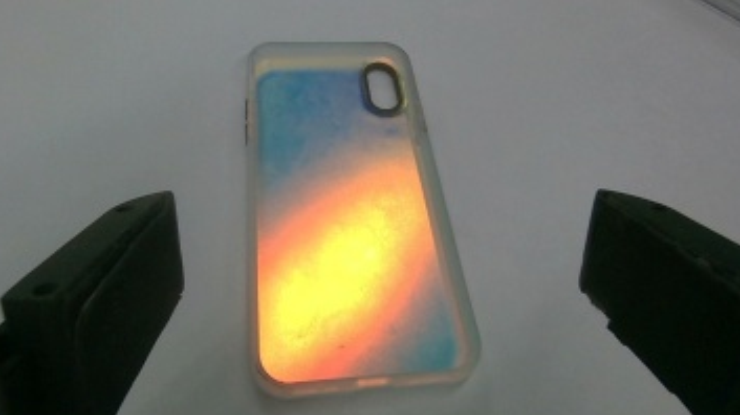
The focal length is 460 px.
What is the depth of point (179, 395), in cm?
13.9
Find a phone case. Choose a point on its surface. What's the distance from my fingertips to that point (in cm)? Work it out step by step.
Where the fingertips would meet: pixel (372, 212), depth ≈ 11.4 cm
Phone case: pixel (365, 323), depth ≈ 15.6 cm
Forward = object depth − fingertip depth = 15.6 − 11.4 = 4.2 cm
Right of the fingertips ≈ 0.1 cm
Down from the fingertips ≈ 4.1 cm
Total distance = √(forward² + right² + down²) = √(4.2² + 0.1² + 4.1²) = 5.9 cm
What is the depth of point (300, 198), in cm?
17.8
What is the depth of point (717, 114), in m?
0.230
